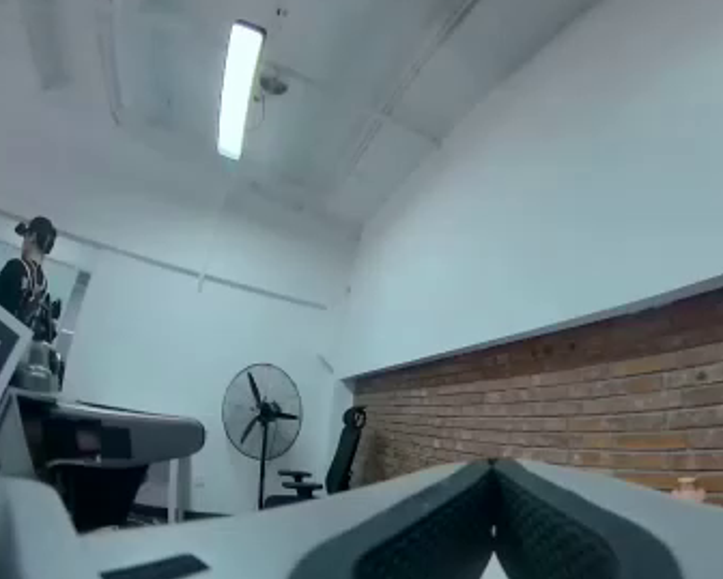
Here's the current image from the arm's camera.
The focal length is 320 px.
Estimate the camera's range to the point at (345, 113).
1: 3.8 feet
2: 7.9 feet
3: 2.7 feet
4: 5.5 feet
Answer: 2
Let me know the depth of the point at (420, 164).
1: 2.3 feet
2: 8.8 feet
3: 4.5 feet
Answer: 2
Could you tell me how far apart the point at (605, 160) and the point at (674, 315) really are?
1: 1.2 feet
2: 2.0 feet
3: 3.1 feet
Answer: 2
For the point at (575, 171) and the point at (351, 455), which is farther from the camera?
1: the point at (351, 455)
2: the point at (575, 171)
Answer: 1
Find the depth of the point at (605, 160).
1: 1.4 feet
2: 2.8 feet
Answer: 2
